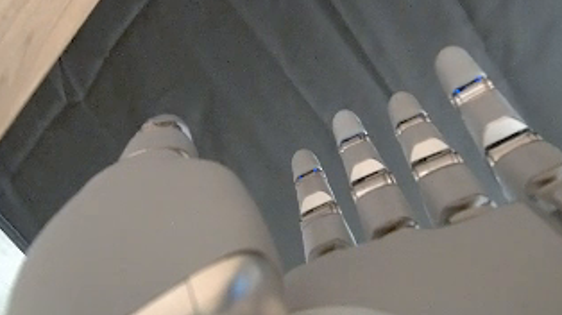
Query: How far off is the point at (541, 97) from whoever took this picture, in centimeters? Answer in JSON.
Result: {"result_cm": 38.0}
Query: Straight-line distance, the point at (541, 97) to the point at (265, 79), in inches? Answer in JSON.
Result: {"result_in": 11.3}
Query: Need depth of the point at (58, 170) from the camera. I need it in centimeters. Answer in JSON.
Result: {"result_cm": 67.8}
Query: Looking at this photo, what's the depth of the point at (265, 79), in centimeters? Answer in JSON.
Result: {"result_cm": 47.2}
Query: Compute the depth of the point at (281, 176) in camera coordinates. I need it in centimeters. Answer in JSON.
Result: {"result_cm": 52.2}
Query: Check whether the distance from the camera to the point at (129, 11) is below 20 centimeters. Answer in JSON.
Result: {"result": false}
